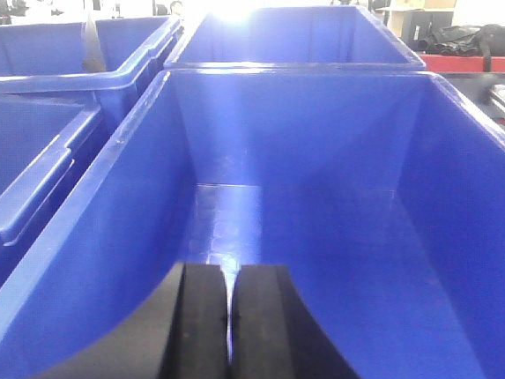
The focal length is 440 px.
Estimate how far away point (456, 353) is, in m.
0.384
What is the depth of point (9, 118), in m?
0.486
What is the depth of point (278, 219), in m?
0.559
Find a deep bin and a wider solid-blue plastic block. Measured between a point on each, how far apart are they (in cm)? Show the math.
Deep bin: at (365, 181), depth ≈ 60.2 cm
Wider solid-blue plastic block: at (342, 37), depth ≈ 90.4 cm
Gap in the image plane ≈ 30.8 cm
Depth gap = 90.4 − 60.2 = 30.2 cm
Total distance = √(gap in the image plane² + depth gap²) = √(30.8² + 30.2²) = 43.1 cm
